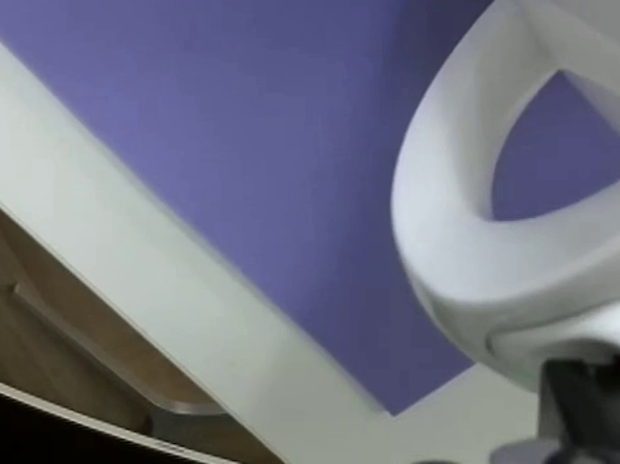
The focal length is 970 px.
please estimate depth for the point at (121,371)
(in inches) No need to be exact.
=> 49
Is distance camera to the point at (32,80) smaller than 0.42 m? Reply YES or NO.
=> YES
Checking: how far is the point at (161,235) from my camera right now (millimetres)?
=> 355
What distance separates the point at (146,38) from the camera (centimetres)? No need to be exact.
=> 32
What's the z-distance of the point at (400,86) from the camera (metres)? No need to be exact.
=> 0.32
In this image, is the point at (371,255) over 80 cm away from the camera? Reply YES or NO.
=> NO
